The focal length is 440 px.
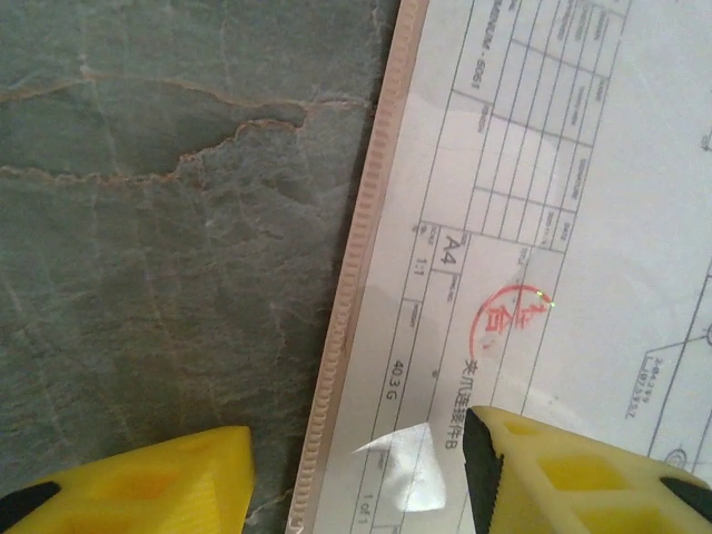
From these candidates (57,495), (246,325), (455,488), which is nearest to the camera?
(57,495)

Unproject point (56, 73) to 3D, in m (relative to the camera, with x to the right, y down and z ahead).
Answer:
(-0.048, -0.032, 0.071)

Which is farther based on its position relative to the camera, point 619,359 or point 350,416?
point 619,359

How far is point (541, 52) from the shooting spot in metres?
0.093

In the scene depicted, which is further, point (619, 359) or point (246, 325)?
point (619, 359)

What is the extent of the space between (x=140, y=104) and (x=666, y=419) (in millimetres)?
160

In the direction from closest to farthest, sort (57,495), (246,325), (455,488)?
(57,495) < (246,325) < (455,488)

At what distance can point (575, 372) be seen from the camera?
117 millimetres

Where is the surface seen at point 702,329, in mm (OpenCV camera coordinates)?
(103, 18, 127)

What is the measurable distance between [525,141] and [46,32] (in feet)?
0.305

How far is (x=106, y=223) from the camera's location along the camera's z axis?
0.077 meters

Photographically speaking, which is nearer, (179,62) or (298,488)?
(179,62)

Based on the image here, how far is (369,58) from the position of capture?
3.31 inches

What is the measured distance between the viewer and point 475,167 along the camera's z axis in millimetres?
95

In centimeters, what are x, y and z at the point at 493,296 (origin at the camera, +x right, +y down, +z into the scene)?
(3.4, 0.7, 10.4)

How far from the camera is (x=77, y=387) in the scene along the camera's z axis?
0.268 feet

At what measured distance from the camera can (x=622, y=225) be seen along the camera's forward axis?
11.1cm

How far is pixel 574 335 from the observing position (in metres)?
0.114

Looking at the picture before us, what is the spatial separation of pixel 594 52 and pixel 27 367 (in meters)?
0.132

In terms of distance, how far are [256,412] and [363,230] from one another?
45 mm

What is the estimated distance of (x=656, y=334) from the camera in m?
0.122

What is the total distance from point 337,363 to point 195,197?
0.045m

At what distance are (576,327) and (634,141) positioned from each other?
4.8cm
